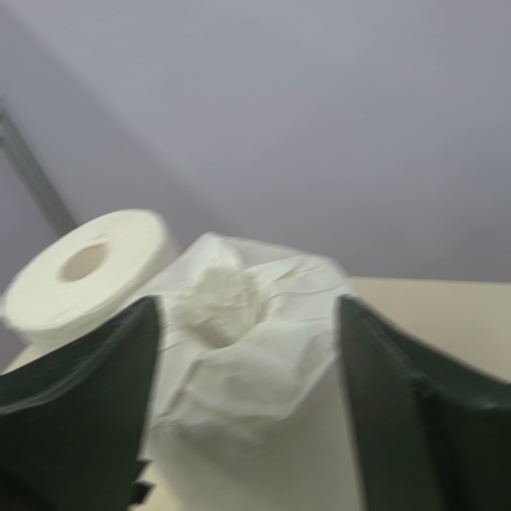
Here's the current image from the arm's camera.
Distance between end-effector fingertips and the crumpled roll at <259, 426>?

1.5 in

